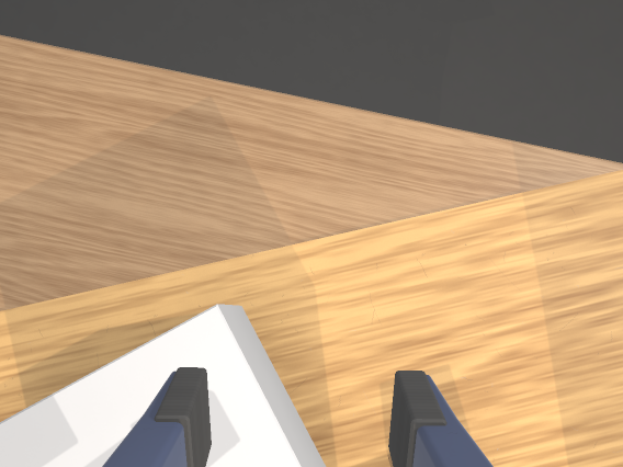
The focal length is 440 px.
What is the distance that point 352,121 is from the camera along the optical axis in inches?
11.15

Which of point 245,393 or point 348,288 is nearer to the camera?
point 245,393

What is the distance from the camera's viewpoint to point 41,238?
0.873ft

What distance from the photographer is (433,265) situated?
26.7 cm

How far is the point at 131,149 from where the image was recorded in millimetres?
277

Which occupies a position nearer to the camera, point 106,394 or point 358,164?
point 106,394

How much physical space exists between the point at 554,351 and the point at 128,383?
231 mm

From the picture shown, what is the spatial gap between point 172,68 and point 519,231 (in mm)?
1193

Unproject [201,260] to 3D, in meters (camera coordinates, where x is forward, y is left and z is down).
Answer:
(0.266, 0.067, 0.016)

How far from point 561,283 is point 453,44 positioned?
1.18 metres

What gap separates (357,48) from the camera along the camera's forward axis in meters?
1.27

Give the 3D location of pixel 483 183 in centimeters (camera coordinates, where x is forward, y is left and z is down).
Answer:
(27.8, -10.6, -3.1)

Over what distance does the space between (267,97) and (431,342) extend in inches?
7.17

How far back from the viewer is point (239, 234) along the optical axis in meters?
0.27

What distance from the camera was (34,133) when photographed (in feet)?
0.91

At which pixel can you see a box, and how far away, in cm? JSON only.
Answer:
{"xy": [114, 399], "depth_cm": 17.6}

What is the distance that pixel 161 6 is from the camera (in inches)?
50.26
